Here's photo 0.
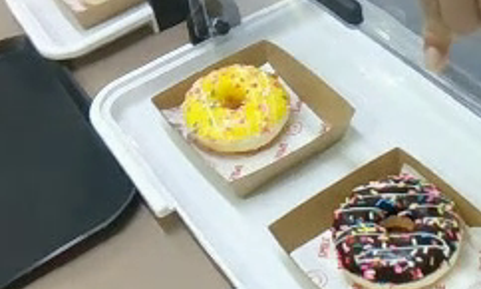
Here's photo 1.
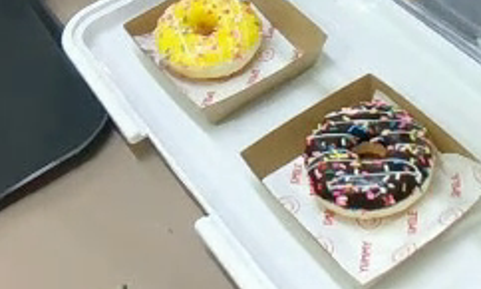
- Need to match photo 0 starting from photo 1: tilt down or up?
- up
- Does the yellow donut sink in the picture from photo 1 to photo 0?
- yes
